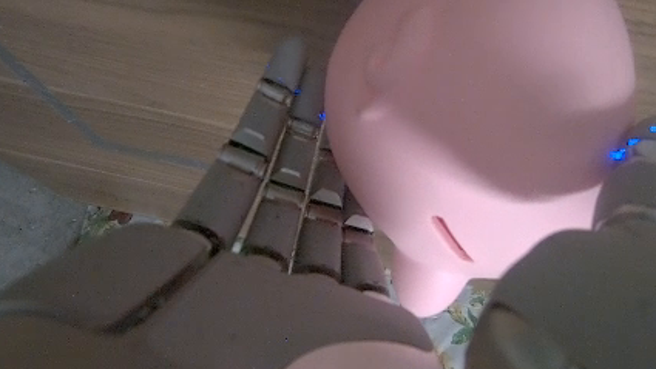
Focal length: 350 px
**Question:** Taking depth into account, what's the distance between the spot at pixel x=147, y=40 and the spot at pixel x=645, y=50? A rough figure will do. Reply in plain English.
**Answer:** About 256mm.

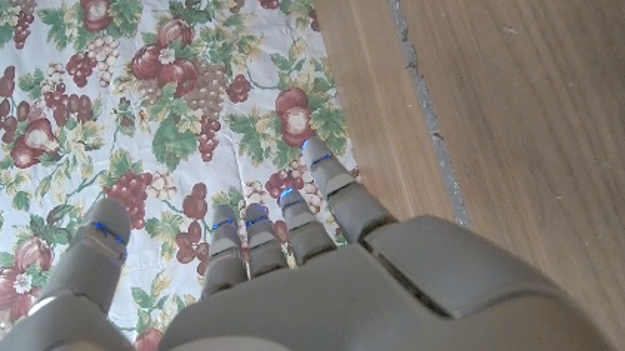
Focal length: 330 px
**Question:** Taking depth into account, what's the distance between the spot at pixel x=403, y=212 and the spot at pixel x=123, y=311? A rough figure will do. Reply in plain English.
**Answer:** About 422mm.

